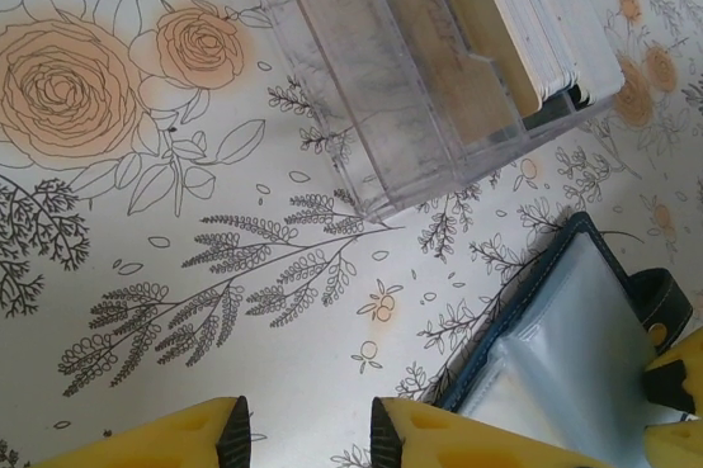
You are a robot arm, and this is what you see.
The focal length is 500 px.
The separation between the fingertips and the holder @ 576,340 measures 5 inches.
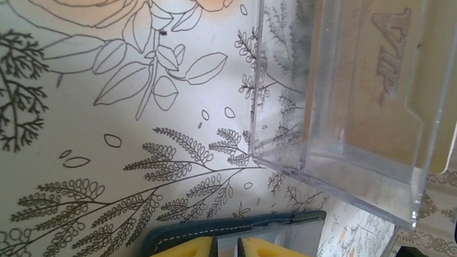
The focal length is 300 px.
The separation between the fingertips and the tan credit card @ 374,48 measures 4 inches.
